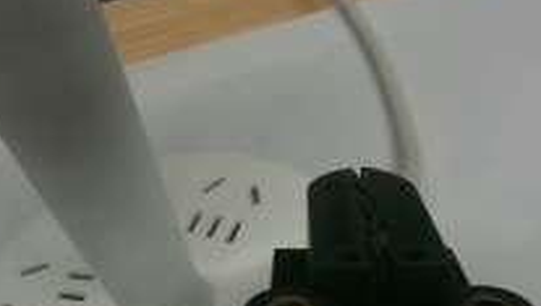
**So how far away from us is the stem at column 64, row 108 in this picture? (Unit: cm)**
roughly 8.9 centimeters

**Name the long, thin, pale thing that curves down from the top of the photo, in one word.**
Cable

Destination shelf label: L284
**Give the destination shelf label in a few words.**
Shelf label L284

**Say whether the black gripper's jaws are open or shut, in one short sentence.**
The jaws are shut.

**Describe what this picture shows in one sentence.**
A black gripper is in front of a round white base with socket slots and a white post, with a pale cable curving across a white surface behind it.

